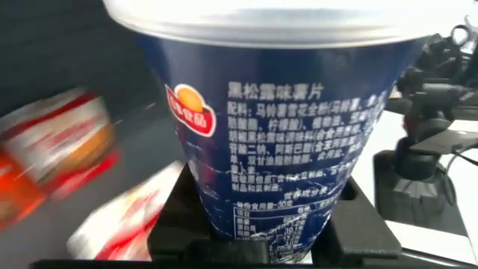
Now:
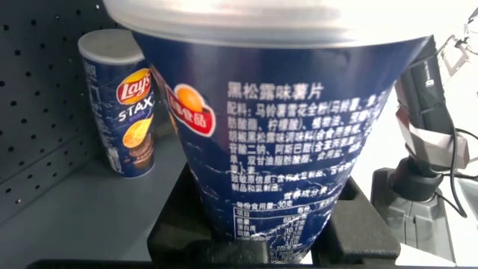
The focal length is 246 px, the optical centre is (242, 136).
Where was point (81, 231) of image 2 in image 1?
[177, 143]
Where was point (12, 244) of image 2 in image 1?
[143, 144]
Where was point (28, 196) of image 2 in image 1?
[149, 123]
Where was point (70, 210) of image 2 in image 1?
[170, 133]
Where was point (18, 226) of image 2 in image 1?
[145, 137]
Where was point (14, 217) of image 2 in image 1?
[142, 133]
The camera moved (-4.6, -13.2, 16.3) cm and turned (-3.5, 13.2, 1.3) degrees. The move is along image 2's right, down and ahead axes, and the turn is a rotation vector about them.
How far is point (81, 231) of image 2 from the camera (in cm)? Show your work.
Match in image 1: (177, 143)
Lens distortion: small
Corrected for the turn = (177, 143) rotated by (3.5, -13.2, -1.3) degrees = (111, 130)
Parallax in y = 130 - 231 = -101 px
Pixels from centre = 130 - 136 = -6 px
Depth = (focal length * move down - pixels from centre * move ahead) / parallax = (246 * (-13.2) - (-6) * 16.3) / (-101) = (-3247.2 - (-97.8)) / (-101) = -3149.4 / (-101) = 31.2 cm
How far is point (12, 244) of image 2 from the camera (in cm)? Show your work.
Match in image 1: (143, 144)
Lens distortion: too large to triangulate
Depth ~ 28.0 cm
